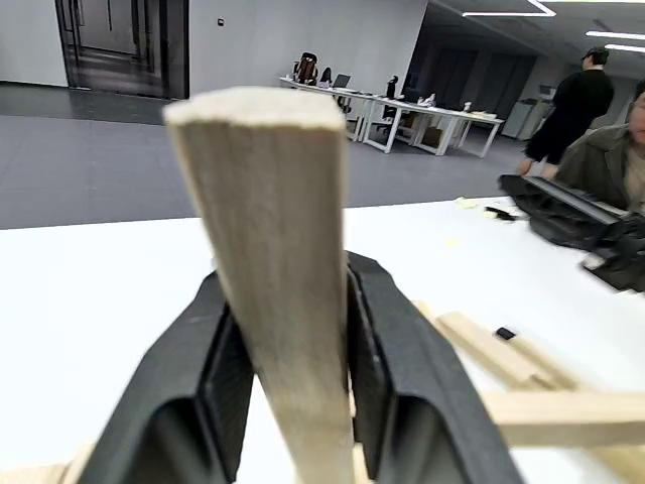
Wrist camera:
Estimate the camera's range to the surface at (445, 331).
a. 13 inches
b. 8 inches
a
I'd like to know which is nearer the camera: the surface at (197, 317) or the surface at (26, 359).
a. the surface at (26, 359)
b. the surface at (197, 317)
b
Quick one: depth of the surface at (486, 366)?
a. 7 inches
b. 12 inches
b
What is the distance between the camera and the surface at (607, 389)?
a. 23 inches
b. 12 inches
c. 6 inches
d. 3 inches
b
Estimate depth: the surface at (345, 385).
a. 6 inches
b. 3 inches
b
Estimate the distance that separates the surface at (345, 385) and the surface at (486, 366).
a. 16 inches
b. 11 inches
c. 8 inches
b
